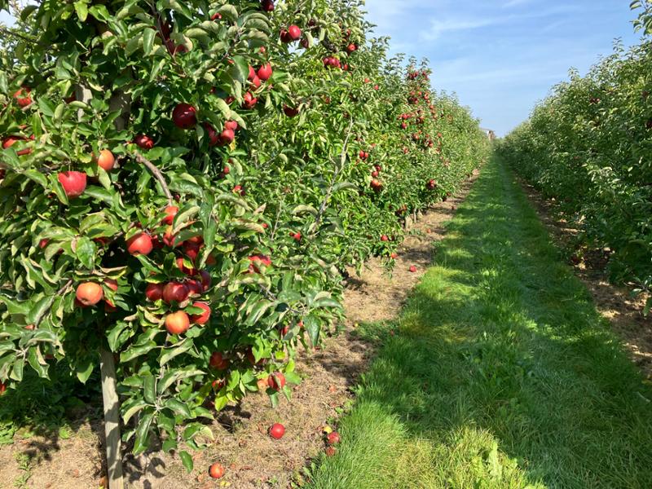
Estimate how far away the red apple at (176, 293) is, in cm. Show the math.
Edge pixels: (162, 292), (189, 292)
Actual span ≈ 11.2 cm
Span in the image = 189 - 162 = 27 px
Focal length ≈ 410 px
Distance from the camera = focal length * actual span / span in the image = 410 * 11.2 / 27 = 170.1 cm
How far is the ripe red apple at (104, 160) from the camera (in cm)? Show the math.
Edge pixels: (105, 149), (105, 170)
Actual span ≈ 8.9 cm
Span in the image = 170 - 149 = 21 px
Distance from the camera = focal length * actual span / span in the image = 410 * 8.9 / 21 = 173.8 cm
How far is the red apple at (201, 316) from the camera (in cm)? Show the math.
Edge pixels: (201, 301), (201, 325)
Actual span ≈ 10.0 cm
Span in the image = 325 - 301 = 24 px
Distance from the camera = focal length * actual span / span in the image = 410 * 10.0 / 24 = 170.8 cm
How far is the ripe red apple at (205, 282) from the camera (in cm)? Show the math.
Edge pixels: (204, 270), (205, 290)
Actual span ≈ 8.7 cm
Span in the image = sqrt((205 - 204)^2 + (290 - 270)^2) = 20 px
Distance from the camera = focal length * actual span / span in the image = 410 * 8.7 / 20 = 178.3 cm
